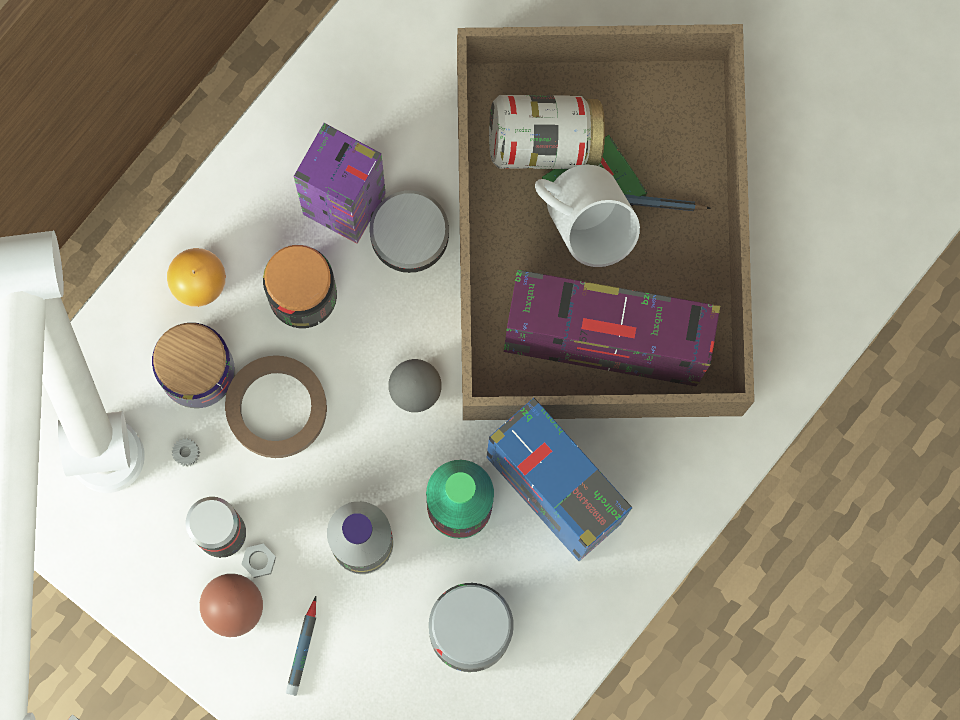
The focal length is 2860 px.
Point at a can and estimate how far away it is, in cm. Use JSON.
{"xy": [409, 231], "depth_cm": 305.8}
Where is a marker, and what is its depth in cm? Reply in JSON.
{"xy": [302, 650], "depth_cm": 301.5}
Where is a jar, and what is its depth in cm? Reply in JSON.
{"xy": [193, 365], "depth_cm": 296.9}
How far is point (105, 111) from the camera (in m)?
3.43
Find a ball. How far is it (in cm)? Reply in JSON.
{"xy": [231, 605], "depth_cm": 296.7}
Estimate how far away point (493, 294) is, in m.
3.08
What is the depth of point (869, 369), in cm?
369.2
